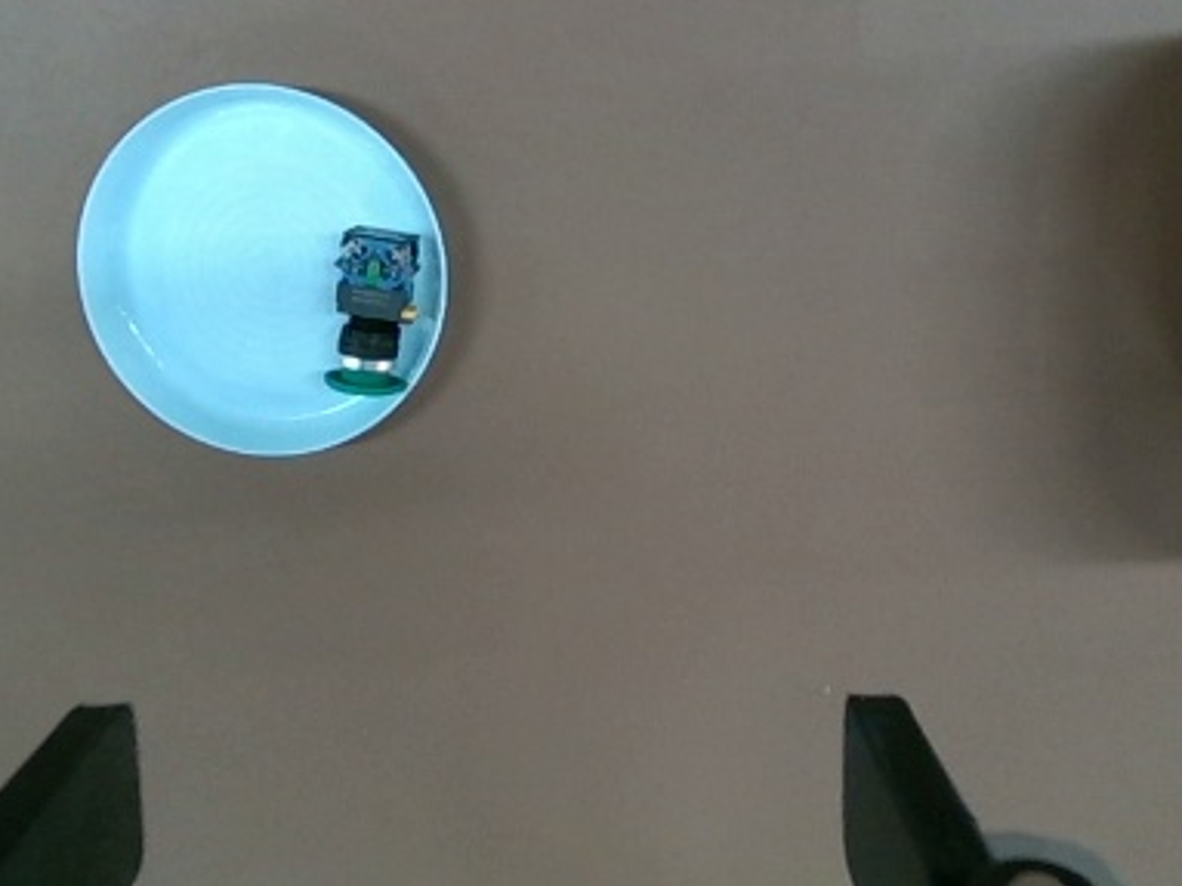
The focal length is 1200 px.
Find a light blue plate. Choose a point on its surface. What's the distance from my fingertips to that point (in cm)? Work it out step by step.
Where the fingertips would meet: pixel (499, 721), depth ≈ 16.4 cm
Light blue plate: pixel (226, 202), depth ≈ 59.7 cm
Forward = object depth − fingertip depth = 59.7 − 16.4 = 43.3 cm
Right of the fingertips ≈ -16.3 cm
Down from the fingertips ≈ -9.6 cm
Distance = √(forward² + right² + down²) = √(43.3² + (-16.3)² + (-9.6)²) = 47.3 cm
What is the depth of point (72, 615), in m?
0.648
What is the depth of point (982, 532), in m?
0.597
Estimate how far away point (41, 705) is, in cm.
65.9
